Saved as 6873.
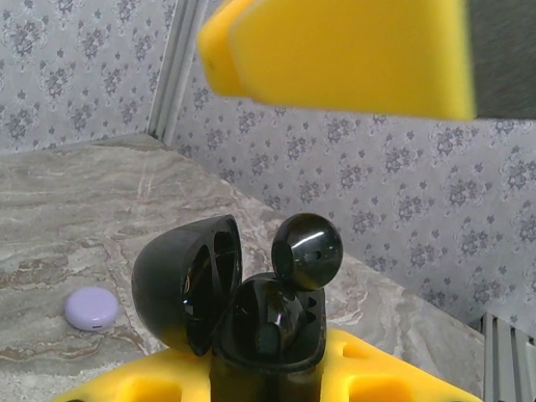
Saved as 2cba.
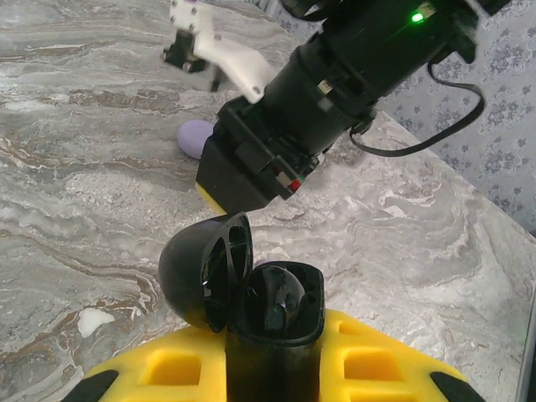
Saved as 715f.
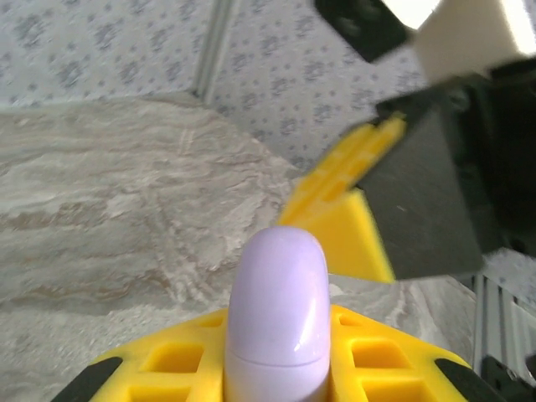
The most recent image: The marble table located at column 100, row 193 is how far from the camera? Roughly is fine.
0.41 meters
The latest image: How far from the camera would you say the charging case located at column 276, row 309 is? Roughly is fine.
0.06 meters
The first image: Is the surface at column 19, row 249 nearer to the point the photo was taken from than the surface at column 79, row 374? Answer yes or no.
no
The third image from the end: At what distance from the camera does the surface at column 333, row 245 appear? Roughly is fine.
0.08 meters
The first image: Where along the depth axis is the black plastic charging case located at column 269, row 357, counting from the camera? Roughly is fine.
0.07 meters
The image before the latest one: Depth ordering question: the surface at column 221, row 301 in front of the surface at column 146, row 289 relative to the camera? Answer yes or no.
yes
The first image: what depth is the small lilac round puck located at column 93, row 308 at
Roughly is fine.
0.39 meters
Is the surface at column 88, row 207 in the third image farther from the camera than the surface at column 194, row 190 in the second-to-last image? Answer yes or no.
yes
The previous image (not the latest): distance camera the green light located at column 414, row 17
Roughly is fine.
0.16 meters
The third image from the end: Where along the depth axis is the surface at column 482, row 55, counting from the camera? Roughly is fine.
0.06 meters
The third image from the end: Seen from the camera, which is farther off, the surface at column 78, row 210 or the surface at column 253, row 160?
the surface at column 253, row 160
